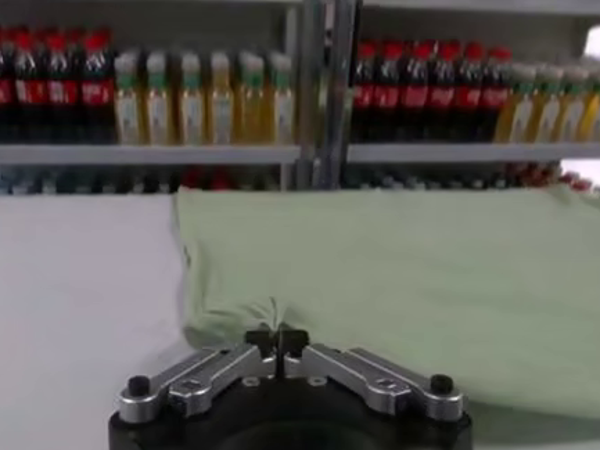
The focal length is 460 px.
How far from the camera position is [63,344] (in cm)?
30.6

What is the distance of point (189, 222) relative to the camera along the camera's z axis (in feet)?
1.595

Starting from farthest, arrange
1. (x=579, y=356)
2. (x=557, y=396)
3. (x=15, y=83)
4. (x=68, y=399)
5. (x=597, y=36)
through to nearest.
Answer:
(x=597, y=36)
(x=15, y=83)
(x=579, y=356)
(x=557, y=396)
(x=68, y=399)

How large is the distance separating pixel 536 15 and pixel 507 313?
1468 mm

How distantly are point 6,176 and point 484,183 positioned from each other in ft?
4.569

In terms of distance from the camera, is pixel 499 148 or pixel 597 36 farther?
pixel 597 36

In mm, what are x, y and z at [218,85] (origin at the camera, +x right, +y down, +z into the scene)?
(-191, -324, 1034)

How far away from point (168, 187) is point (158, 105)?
263 millimetres

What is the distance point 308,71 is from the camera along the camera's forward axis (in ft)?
3.397

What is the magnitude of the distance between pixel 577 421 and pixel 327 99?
0.799m

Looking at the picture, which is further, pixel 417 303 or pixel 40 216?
pixel 40 216

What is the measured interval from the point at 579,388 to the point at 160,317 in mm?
288

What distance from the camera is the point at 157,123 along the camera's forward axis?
3.352ft

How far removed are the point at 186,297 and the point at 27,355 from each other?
123 mm

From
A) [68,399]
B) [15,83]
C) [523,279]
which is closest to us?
[68,399]

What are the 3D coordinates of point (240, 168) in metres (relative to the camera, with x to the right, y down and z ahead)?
(-0.179, -0.168, 1.330)

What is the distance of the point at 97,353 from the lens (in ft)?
0.991

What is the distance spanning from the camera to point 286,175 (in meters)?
1.355

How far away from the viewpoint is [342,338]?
0.320 meters

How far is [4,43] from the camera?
93.2cm

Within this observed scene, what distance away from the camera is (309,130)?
105.5 centimetres

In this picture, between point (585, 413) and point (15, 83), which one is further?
point (15, 83)

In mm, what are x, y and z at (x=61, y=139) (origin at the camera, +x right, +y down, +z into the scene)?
(-549, -198, 987)
